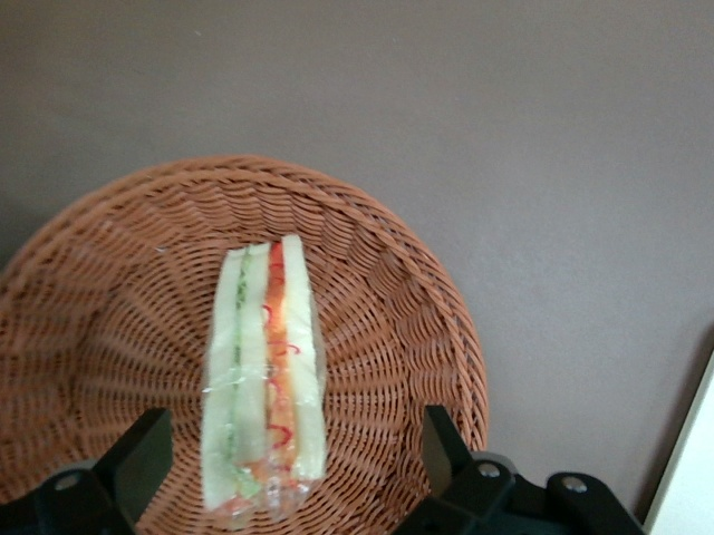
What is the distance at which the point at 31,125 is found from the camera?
0.287 m

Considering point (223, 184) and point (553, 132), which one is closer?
point (223, 184)

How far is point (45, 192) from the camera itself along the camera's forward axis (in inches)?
11.30

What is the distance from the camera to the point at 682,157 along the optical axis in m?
0.317

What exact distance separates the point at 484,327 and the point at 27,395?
0.292 meters

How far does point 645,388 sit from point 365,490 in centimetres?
21.5

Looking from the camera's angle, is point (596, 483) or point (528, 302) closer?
point (596, 483)

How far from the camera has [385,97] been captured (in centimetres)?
30.3

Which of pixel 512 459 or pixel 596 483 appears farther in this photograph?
pixel 512 459

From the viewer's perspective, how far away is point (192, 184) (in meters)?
0.243

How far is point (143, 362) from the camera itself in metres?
0.279

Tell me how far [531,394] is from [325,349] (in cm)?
15.4

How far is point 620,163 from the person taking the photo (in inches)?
12.36

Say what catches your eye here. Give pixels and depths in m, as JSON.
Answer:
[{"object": "sandwich", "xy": [266, 373], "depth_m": 0.198}]

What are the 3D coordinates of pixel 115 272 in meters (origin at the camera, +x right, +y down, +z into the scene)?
(-0.156, -0.001, 0.274)

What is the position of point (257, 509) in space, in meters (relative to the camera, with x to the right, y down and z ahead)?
(-0.041, 0.095, 0.172)

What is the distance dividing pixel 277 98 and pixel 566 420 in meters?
0.306

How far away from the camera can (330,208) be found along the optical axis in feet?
0.815
